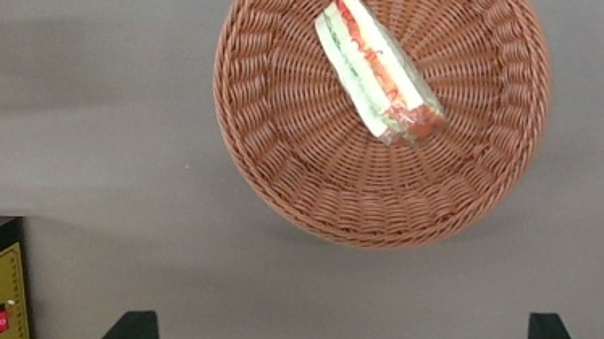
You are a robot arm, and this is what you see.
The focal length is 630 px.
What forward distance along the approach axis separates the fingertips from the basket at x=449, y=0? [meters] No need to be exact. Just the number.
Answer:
0.43
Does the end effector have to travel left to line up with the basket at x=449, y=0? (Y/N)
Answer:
N
